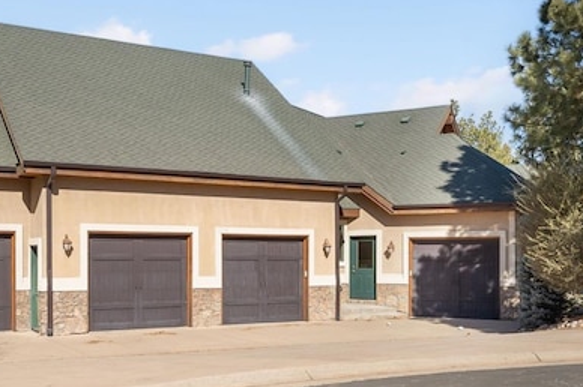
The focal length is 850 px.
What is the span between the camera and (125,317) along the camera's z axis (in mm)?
19411

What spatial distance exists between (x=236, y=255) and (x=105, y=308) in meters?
3.80

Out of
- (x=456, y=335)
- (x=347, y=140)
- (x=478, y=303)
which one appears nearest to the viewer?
(x=456, y=335)

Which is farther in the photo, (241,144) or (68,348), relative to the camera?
(241,144)

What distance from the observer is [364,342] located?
16.8 meters

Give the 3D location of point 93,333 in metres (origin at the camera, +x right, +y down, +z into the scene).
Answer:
(-4.42, 3.15, 18.69)

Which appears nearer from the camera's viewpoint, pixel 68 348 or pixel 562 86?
pixel 68 348

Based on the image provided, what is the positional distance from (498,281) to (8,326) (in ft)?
44.2

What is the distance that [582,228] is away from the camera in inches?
771

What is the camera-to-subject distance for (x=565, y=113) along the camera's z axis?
2142 cm

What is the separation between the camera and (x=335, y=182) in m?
22.5

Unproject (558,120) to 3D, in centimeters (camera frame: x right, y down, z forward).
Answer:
(664, -183, 2179)

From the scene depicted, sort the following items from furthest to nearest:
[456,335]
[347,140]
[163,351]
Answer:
1. [347,140]
2. [456,335]
3. [163,351]

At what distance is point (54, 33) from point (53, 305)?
8243 mm

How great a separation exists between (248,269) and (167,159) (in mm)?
3655

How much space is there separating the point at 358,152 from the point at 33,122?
1272cm

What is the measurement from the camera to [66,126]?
19508mm

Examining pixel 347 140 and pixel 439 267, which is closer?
pixel 439 267

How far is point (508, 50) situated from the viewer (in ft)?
81.6

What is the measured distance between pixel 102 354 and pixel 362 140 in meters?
16.5

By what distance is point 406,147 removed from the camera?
28169 mm

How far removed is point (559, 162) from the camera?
20.7 meters

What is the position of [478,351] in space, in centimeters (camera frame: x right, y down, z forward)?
(318, 271, 1485)
